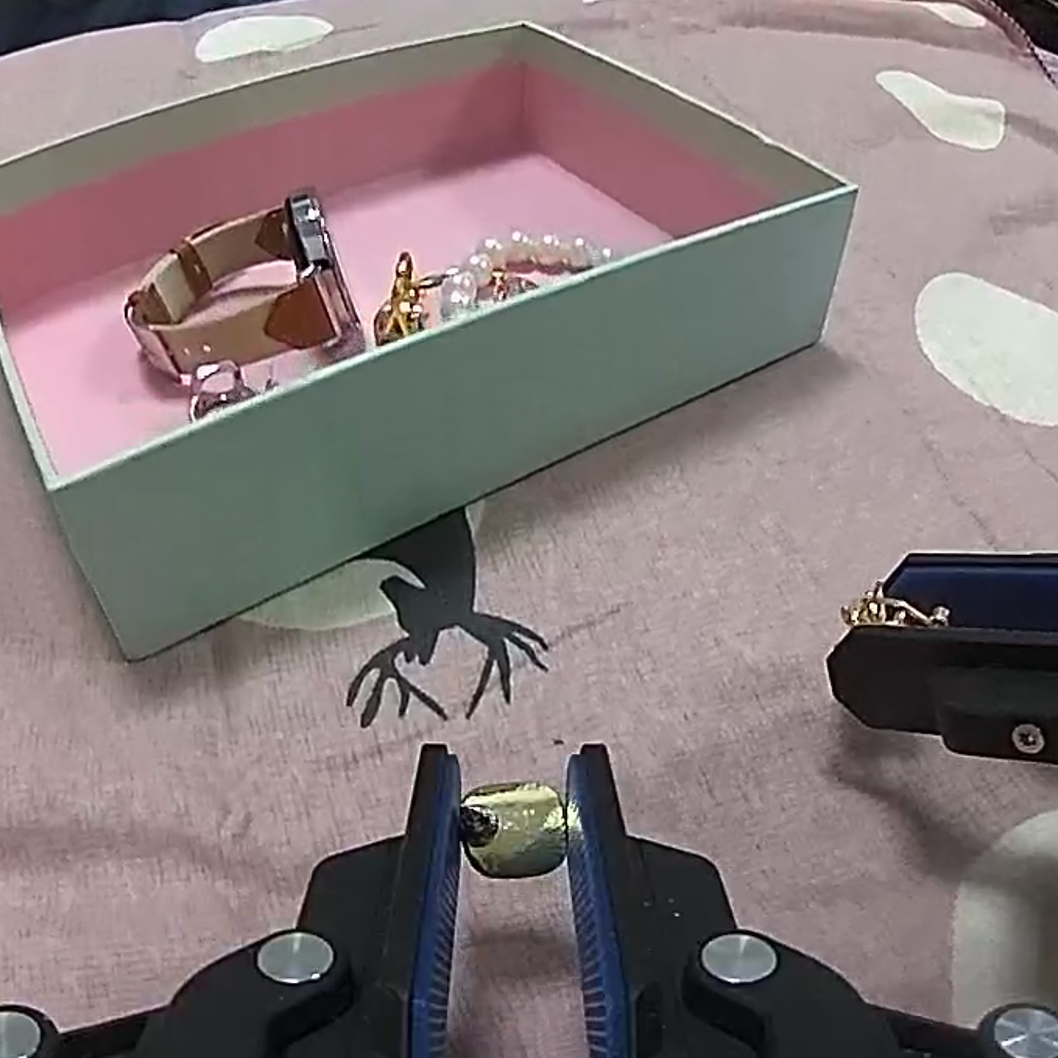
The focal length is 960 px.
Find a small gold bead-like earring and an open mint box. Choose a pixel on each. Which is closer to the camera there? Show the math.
Small gold bead-like earring: at (514, 831), depth: about 12.1 cm
Open mint box: at (496, 465), depth: about 20.6 cm
Depths: 12.1 < 20.6
Closer: small gold bead-like earring
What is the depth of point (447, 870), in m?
0.099
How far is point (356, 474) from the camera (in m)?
0.182
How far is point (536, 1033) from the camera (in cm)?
12.8
